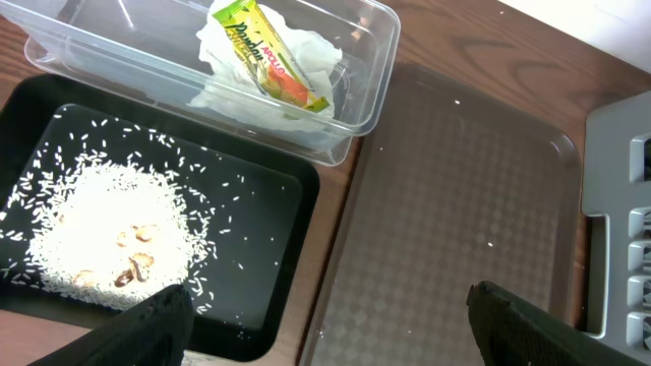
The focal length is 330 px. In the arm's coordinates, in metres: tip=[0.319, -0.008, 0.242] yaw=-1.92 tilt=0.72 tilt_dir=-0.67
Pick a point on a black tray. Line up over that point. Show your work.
Black tray: at (254, 212)
Spot straight below the gripper: (260, 269)
Error right in the picture ≈ -0.008 m
Error up in the picture ≈ 0.055 m
Picture right, in the arm's axes = (cos(yaw), sin(yaw)) = (cos(-1.92), sin(-1.92)) = (-0.342, -0.940)
Picture up, in the arm's axes = (-sin(yaw), cos(yaw)) = (0.940, -0.342)
Move = error right · picture right + error up · picture up = -0.008 · (-0.342, -0.940) + 0.055 · (0.940, -0.342) = (0.054, -0.011) m
Goal = tip + move = (0.319, -0.008) + (0.054, -0.011) = (0.373, -0.019) m
Length of the move = √(0.054² + (-0.011)²) = 0.055 m
Lined up to begin with (within 0.02 m)? 0.055 ≥ 0.02, so no
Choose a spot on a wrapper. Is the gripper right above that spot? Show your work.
Wrapper: at (267, 56)
Spot straight below the gripper: (260, 269)
Error right in the picture ≈ -0.007 m, ignoring height (the point only appears right of the landing spot because of the viewpoint)
Error up in the picture ≈ 0.209 m
Picture right, in the arm's axes = (cos(yaw), sin(yaw)) = (cos(-1.92), sin(-1.92)) = (-0.342, -0.940)
Picture up, in the arm's axes = (-sin(yaw), cos(yaw)) = (0.940, -0.342)
Move = error right · picture right + error up · picture up = -0.007 · (-0.342, -0.940) + 0.209 · (0.940, -0.342) = (0.199, -0.065) m
Goal = tip + move = (0.319, -0.008) + (0.199, -0.065) = (0.518, -0.073) m
Length of the move = √(0.199² + (-0.065)²) = 0.209 m
Lined up (within 0.02 m)? 0.209 ≥ 0.02, so no
